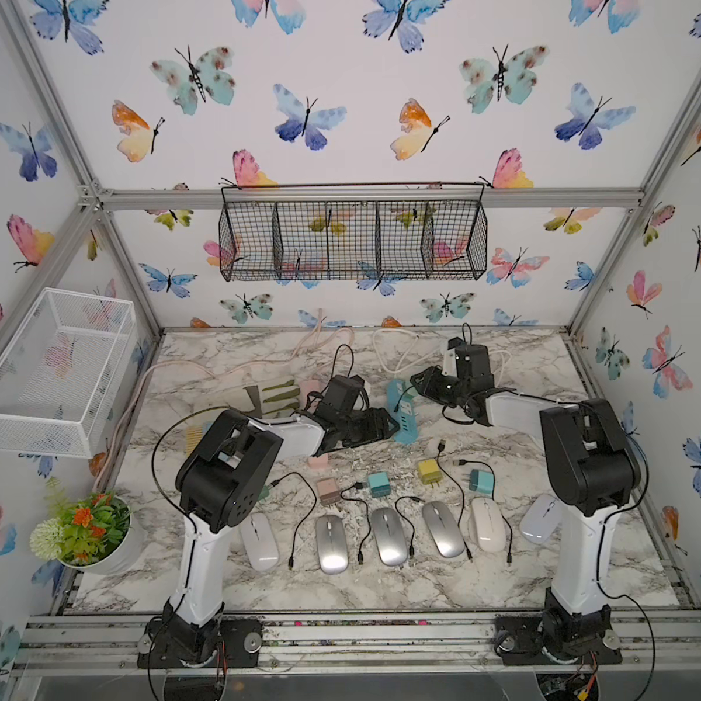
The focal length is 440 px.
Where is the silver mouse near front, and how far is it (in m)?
(332, 549), 0.836 m
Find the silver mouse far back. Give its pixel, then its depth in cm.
(443, 532), 86.7 cm
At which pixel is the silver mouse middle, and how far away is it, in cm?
(392, 545), 85.5 cm
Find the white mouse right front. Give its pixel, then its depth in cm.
(489, 524), 86.0 cm
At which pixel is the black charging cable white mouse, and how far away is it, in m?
(274, 483), 0.941 m
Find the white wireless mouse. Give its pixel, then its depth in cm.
(260, 535), 85.5 cm
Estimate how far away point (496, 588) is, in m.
0.817
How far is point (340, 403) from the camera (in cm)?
81.0
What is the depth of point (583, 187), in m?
0.954
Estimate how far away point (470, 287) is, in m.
1.173
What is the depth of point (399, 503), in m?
0.918
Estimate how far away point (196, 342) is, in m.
1.218
